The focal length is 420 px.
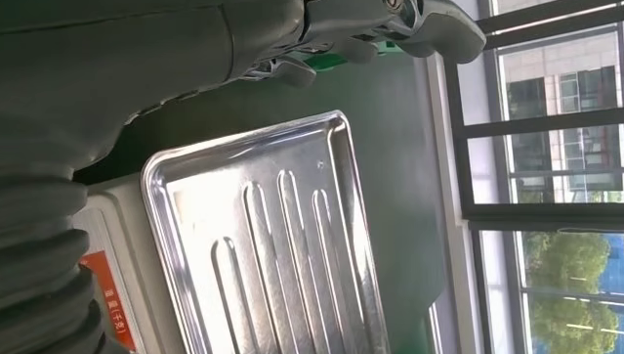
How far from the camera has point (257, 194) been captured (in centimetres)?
29.1

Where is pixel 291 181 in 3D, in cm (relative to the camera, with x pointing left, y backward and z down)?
(1.6, -32.1, 0.3)

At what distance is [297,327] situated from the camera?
1.072ft

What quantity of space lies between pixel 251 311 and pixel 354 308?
142 mm

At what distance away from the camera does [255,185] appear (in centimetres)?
28.9

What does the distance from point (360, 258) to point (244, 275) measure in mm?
150

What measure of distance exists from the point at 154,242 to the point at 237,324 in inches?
3.41

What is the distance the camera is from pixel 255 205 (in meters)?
0.289

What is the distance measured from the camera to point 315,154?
0.349 meters

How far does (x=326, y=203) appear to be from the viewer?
0.361 m

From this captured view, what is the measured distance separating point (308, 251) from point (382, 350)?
0.150 meters

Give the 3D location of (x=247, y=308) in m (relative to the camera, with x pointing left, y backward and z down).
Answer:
(0.043, -0.283, 0.088)

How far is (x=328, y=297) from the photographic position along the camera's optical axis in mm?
362

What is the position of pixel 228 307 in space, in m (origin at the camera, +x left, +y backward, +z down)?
(0.053, -0.268, 0.083)

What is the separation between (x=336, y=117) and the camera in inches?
14.20

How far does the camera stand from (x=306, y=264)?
336 millimetres

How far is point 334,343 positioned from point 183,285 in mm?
180

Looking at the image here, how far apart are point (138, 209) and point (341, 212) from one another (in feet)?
0.653
